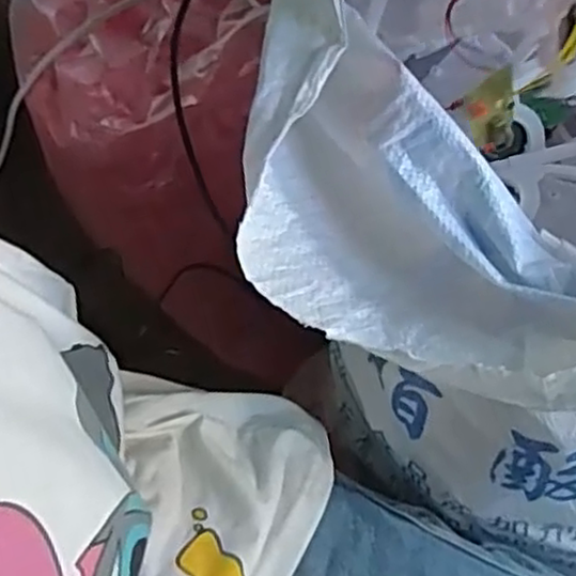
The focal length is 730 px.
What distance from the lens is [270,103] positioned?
0.36 m

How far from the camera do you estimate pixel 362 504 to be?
466 millimetres

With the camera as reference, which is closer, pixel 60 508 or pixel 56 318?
pixel 60 508

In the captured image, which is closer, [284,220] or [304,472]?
[284,220]

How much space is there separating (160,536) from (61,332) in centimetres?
11.6

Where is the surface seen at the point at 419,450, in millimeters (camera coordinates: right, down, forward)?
(83, 100, 458)

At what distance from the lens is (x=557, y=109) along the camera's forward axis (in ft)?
1.30

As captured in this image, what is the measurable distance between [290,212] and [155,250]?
373mm

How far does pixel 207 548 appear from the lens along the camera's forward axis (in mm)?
411

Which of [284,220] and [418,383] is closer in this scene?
[284,220]

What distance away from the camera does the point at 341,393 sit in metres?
0.57

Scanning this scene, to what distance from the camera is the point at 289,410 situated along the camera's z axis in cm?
52.1

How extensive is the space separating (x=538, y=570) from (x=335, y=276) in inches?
9.87

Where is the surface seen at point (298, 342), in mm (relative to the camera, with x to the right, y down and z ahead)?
(15, 57, 808)

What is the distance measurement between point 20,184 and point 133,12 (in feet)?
0.70

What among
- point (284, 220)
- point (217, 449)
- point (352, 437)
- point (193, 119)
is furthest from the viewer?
point (193, 119)

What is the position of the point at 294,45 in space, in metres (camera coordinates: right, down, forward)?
(0.004, -0.128, 0.377)

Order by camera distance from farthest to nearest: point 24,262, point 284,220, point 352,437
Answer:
point 352,437, point 24,262, point 284,220

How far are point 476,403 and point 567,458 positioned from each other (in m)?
0.06

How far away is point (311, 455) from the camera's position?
47.8cm

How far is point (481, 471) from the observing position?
1.385ft

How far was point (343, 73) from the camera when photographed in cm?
36.9

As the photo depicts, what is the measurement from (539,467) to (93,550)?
22.8 centimetres
